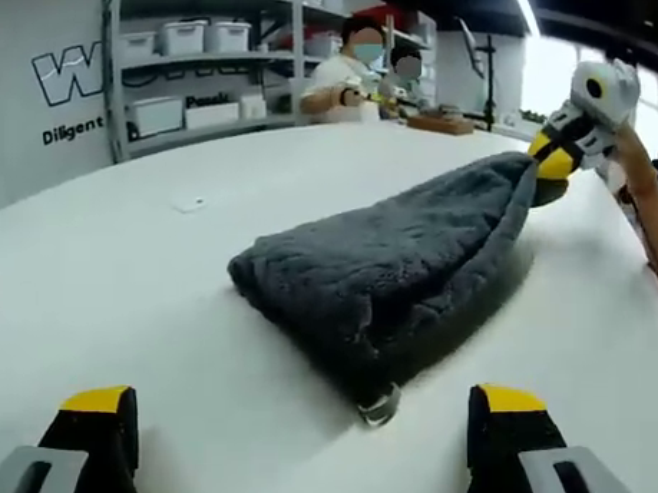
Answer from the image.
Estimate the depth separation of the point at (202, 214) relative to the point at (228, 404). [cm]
21.1
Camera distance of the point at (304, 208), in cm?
35.8
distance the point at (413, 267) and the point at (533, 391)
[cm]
10.7
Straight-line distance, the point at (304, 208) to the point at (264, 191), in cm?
9.0
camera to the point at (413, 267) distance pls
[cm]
15.5
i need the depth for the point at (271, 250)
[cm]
19.0
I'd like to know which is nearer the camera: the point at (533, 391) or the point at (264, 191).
point at (533, 391)
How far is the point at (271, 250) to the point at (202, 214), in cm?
19.3
